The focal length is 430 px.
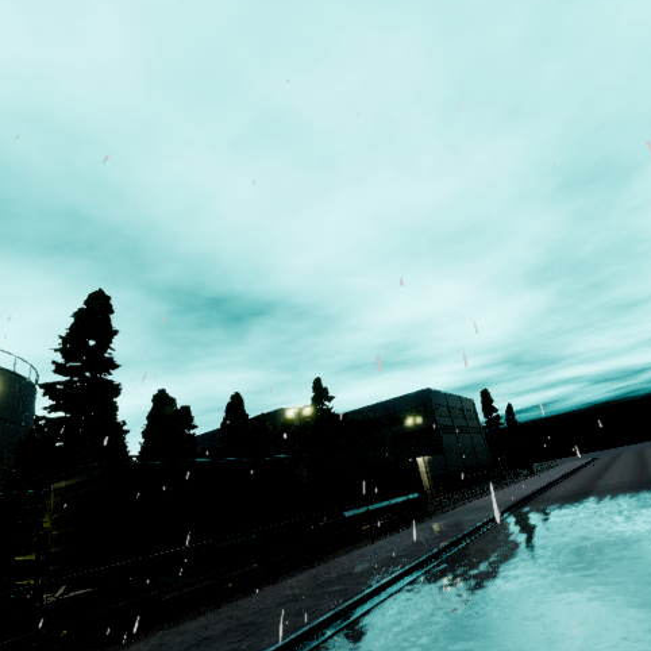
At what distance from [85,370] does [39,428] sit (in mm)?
3806

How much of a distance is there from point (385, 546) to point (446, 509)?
51.5 feet

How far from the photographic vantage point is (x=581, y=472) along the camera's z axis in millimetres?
50364

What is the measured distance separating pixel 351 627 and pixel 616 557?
287 inches

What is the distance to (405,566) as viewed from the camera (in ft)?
47.9

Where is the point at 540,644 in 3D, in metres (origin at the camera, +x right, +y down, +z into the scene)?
(3.63, 5.32, 7.05)

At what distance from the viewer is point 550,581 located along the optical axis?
10376mm

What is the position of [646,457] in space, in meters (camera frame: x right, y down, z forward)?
(41.50, 16.96, 52.90)

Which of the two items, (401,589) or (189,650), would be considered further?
(401,589)

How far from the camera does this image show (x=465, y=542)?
1828 cm

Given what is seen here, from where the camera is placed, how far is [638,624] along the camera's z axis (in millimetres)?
6933

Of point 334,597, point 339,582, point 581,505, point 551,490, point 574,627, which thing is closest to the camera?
point 574,627

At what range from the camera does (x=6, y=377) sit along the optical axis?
1115 inches

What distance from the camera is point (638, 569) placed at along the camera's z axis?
9.77 meters

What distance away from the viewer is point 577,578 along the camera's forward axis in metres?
10.1

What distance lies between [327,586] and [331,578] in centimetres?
135

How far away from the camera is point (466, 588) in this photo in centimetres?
1145

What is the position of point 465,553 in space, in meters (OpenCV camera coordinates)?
(5.43, 8.69, 16.31)

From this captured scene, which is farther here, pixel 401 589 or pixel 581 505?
pixel 581 505

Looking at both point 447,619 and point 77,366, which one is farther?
point 77,366

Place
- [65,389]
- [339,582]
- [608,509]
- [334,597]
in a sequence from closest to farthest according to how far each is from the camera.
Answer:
[334,597], [339,582], [608,509], [65,389]

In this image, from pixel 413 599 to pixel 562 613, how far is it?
4.40 meters

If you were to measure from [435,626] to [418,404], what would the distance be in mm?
58870
